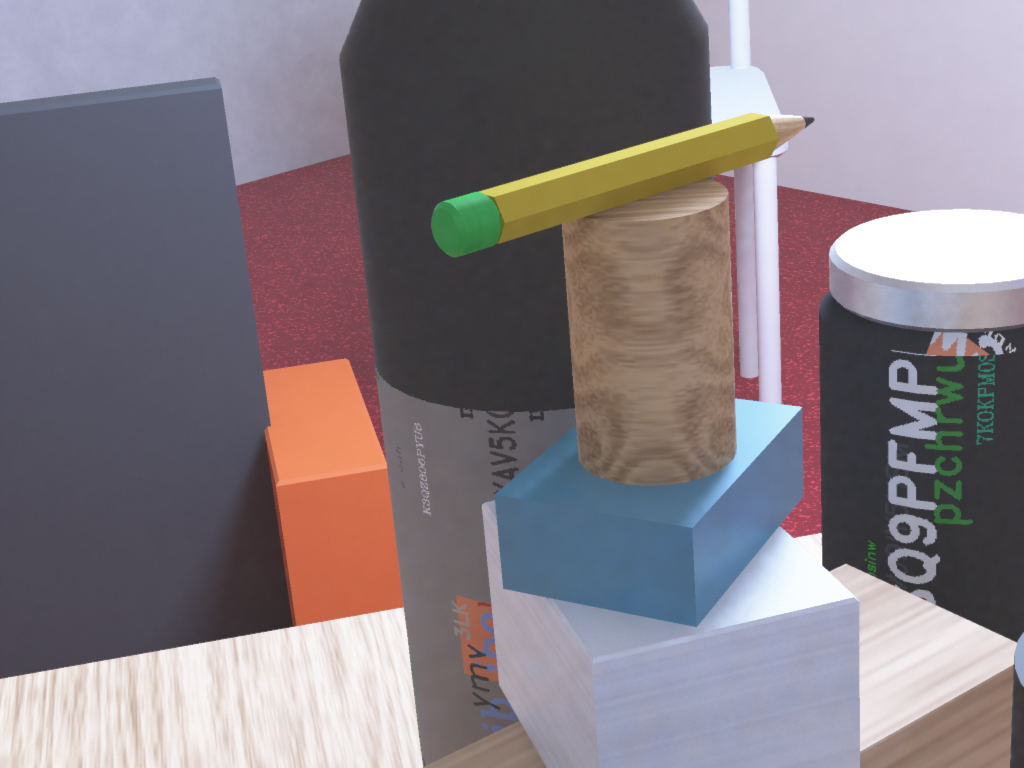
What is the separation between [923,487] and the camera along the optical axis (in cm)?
50.0

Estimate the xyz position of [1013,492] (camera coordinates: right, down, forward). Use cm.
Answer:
(14.8, 3.2, 49.7)

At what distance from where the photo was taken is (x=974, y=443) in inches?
19.31

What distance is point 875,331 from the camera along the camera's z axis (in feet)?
1.62

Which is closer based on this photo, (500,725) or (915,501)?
(500,725)

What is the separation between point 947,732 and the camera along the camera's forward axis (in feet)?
1.24

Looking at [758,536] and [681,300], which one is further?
[758,536]

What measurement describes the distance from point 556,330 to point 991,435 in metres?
0.17

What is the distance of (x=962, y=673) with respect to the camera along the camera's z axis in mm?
384

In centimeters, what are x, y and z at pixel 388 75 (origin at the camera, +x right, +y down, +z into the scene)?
(-2.7, -6.8, 37.3)

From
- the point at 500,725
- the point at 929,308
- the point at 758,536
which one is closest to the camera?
the point at 758,536

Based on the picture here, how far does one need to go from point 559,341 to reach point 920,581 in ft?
0.61

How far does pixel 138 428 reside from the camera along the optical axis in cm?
178.0

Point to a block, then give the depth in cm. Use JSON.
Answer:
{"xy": [687, 679], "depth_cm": 31.8}

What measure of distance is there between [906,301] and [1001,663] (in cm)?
13.2

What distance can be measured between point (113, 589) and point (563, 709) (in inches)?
61.94

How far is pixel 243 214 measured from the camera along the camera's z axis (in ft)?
11.65

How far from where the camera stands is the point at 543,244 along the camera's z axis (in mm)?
375
